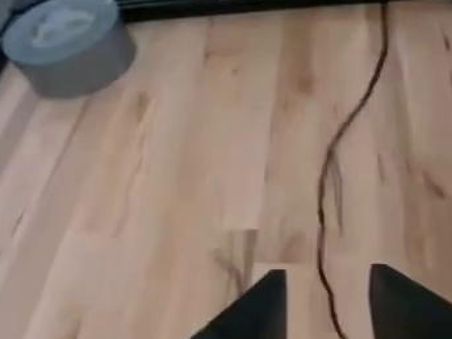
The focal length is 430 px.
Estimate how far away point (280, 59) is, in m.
0.481
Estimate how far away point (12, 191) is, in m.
0.418
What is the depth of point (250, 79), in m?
0.468
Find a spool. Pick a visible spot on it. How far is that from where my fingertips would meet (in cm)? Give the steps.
Where the fingertips would meet: at (327, 289), depth ≈ 11.0 cm
Spool: at (67, 42), depth ≈ 46.6 cm
Forward = object depth - fingertip depth = 46.6 - 11.0 = 35.6 cm
Right of the fingertips ≈ -25.4 cm
Down from the fingertips ≈ -21.0 cm
Distance = √(forward² + right² + down²) = √(35.6² + (-25.4)² + (-21.0)²) = 48.5 cm
